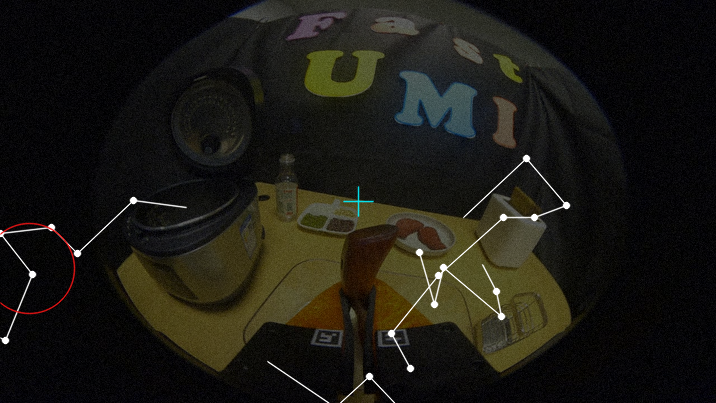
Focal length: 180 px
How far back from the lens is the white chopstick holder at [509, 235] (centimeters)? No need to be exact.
34
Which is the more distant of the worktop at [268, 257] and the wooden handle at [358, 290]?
worktop
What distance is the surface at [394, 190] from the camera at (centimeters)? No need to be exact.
78
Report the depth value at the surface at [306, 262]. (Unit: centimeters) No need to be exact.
34
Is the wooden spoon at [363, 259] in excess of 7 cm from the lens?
yes
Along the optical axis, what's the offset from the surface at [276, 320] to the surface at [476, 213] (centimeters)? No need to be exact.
62
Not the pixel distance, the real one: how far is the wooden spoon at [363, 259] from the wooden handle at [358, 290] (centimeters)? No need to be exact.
3
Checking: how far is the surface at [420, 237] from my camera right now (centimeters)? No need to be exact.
47
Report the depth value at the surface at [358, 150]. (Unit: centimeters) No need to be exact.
71
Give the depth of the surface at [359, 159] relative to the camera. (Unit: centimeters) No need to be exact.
73
